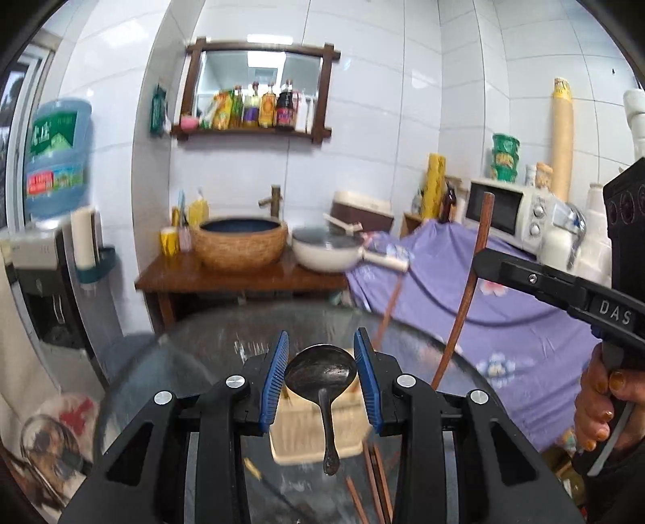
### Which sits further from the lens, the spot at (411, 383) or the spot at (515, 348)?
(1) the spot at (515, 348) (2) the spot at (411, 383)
1

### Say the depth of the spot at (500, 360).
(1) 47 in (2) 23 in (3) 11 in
2

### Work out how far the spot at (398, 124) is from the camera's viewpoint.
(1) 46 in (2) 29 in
1

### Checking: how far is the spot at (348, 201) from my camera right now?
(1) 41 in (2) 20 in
1

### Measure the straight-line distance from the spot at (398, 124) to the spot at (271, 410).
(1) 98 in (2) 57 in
2

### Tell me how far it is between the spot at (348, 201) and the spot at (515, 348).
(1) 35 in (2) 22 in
1

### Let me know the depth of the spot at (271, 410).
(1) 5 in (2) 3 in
2

